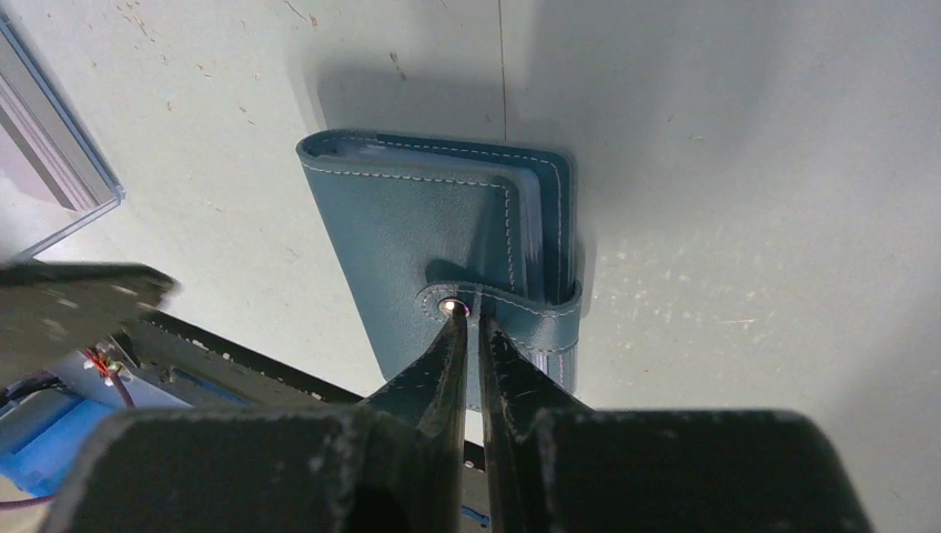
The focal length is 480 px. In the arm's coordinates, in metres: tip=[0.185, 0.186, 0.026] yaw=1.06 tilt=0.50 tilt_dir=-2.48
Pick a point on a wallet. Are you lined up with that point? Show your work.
Wallet: pixel (448, 211)
Going straight down, the gripper lands at: (495, 291)
Offset right in the picture ≈ -0.005 m
Offset up in the picture ≈ 0.040 m
Picture right, in the arm's axes = (cos(yaw), sin(yaw)) = (cos(1.06), sin(1.06)) = (0.489, 0.872)
Picture up, in the arm's axes = (-sin(yaw), cos(yaw)) = (-0.872, 0.489)
Move = offset right × picture right + offset up × picture up = -0.005 × (0.489, 0.872) + 0.040 × (-0.872, 0.489) = (-0.037, 0.015) m
Goal = tip + move = (0.185, 0.186) + (-0.037, 0.015) = (0.148, 0.201) m
Distance to move = √((-0.037)² + 0.015²) = 0.040 m
Lined up (within 0.02 m)? 0.040 ≥ 0.02, so no
